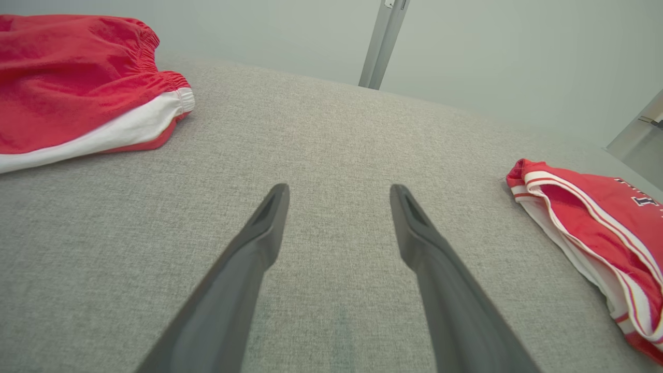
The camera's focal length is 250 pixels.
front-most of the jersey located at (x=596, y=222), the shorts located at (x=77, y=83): The shorts
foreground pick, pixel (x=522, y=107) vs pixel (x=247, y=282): Pixel (x=247, y=282)
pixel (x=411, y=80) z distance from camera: 0.74 meters
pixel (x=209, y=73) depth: 0.32 meters
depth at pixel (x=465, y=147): 0.31 meters
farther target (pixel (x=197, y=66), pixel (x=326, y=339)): Pixel (x=197, y=66)
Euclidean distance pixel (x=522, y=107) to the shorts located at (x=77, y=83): 1.09 meters
